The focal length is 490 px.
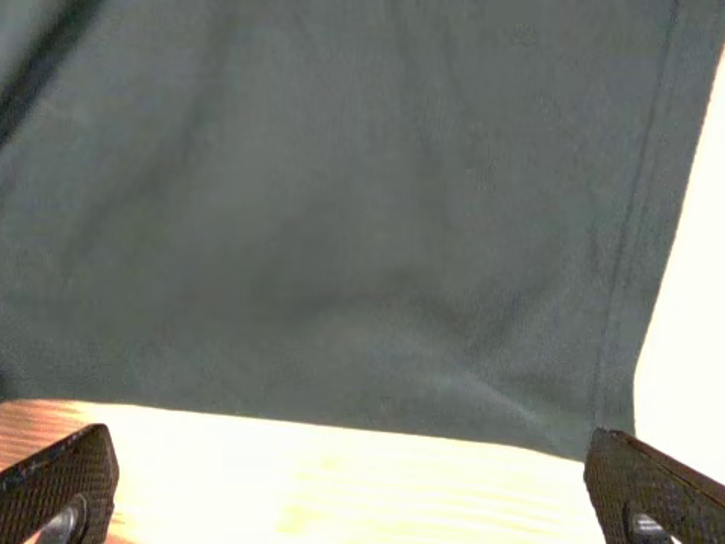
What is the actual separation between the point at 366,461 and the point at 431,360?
0.08 m

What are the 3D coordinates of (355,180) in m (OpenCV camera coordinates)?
(-0.003, -0.045, 0.240)

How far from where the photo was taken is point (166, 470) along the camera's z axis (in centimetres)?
33.8

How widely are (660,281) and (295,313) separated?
0.584ft

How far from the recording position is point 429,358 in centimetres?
25.4

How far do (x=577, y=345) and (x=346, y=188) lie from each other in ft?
0.44

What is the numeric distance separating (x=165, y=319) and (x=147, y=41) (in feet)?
0.52

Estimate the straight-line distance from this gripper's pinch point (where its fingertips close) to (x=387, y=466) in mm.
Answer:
202

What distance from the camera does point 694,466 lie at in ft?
0.75

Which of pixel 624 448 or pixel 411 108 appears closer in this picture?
pixel 624 448

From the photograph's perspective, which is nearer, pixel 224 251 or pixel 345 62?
pixel 345 62

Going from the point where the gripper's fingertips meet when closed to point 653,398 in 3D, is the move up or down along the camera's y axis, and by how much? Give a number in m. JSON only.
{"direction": "down", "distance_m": 0.024}

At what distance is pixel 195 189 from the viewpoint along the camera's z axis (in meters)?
0.27

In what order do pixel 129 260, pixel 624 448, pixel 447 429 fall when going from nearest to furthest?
pixel 624 448
pixel 447 429
pixel 129 260

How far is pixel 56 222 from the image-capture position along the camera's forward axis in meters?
0.31

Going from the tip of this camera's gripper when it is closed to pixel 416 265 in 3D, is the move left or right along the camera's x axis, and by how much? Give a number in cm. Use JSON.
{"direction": "right", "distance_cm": 2.7}

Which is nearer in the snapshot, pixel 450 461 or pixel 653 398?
pixel 653 398

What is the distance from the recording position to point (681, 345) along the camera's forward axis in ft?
0.71

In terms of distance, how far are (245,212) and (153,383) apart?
13.9 centimetres

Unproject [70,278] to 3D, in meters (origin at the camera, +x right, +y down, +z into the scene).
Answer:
(-0.189, 0.004, 0.315)

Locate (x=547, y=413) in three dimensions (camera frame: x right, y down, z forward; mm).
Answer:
(92, 70, 243)

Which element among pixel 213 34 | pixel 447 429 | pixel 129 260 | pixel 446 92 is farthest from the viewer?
pixel 129 260

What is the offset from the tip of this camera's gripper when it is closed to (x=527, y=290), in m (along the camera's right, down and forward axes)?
(0.078, -0.026, 0.134)

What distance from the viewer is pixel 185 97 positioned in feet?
0.84

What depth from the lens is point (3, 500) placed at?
6.5 cm

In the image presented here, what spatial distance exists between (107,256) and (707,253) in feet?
1.04

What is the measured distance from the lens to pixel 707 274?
20.6 cm
